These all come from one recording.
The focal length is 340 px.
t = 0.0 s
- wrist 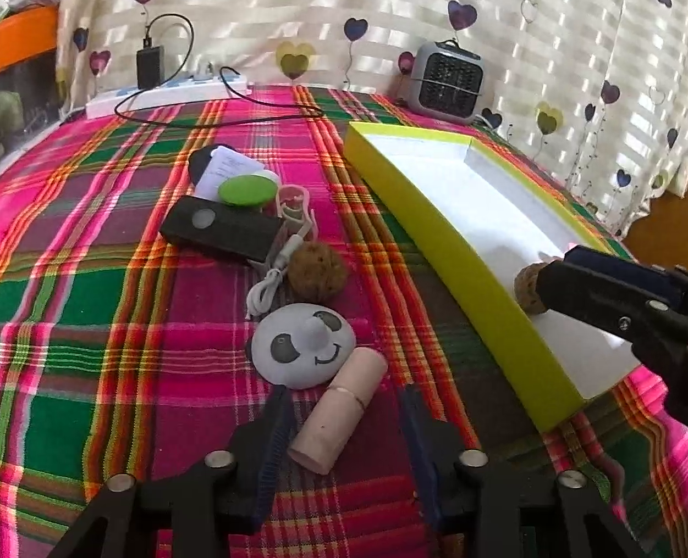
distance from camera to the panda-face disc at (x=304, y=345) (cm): 13.0
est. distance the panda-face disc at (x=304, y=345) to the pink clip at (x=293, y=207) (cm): 10.3
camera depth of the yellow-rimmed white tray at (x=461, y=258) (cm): 17.1
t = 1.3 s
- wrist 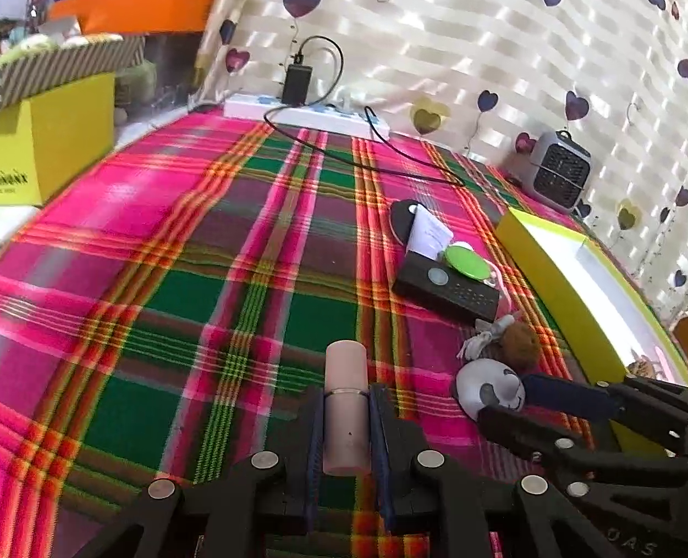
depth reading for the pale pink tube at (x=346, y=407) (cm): 10.9
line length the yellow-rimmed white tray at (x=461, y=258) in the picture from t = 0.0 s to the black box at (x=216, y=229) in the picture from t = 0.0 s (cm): 12.7
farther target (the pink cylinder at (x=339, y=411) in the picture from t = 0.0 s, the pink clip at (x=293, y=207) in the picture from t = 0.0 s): pink clip
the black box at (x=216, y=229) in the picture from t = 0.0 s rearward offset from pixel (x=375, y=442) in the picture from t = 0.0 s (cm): 4.5
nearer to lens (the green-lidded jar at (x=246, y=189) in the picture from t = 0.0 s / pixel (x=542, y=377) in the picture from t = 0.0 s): pixel (x=542, y=377) in the picture from t = 0.0 s
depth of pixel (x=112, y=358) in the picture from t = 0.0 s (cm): 12.1
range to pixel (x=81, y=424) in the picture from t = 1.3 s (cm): 9.9
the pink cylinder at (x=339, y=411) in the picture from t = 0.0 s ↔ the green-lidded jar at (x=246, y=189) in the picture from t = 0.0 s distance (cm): 12.9
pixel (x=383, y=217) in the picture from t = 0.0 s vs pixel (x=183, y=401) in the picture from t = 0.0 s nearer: pixel (x=183, y=401) in the picture from t = 0.0 s
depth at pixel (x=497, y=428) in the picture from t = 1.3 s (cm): 13.3
